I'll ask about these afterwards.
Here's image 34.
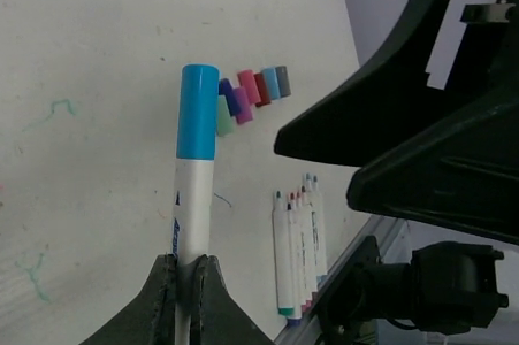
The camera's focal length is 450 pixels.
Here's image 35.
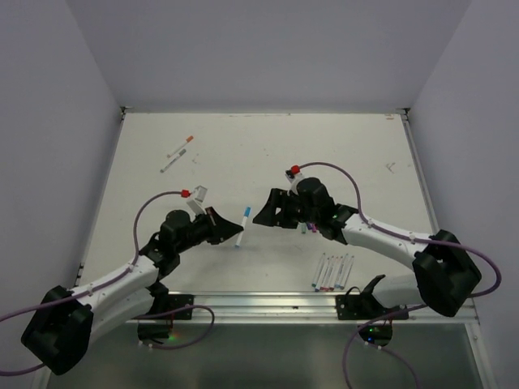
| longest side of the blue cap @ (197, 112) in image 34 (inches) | 1.1 |
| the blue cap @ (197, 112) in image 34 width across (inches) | 0.5 |
